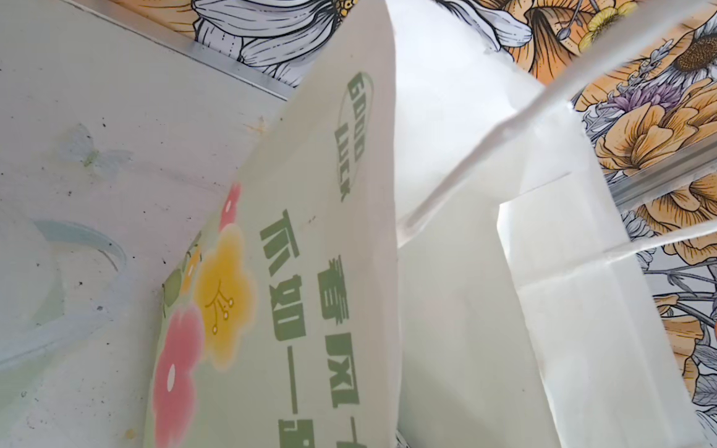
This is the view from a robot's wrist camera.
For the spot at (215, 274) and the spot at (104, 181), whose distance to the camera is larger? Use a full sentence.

From the camera's viewpoint, the farther of the spot at (215, 274) and the spot at (104, 181) is the spot at (104, 181).

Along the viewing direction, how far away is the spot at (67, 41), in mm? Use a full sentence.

The spot at (67, 41) has a depth from the camera of 357 mm.

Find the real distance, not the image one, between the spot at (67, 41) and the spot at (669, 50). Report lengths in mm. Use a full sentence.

Between the spot at (67, 41) and the spot at (669, 50), the distance is 619 mm.

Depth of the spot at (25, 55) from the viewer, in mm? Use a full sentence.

Measured from the camera, the spot at (25, 55) is 333 mm away.

